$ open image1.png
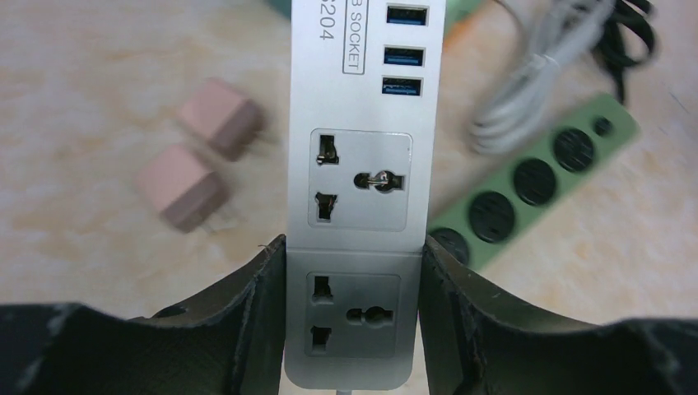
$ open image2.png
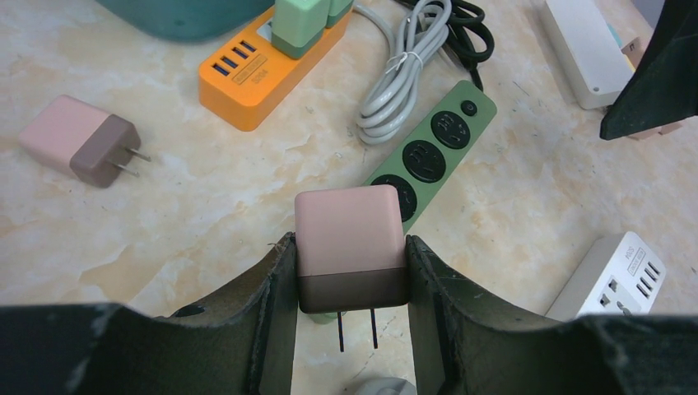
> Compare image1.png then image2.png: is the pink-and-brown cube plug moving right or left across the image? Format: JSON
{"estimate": "right"}
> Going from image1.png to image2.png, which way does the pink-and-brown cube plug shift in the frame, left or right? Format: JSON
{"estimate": "right"}
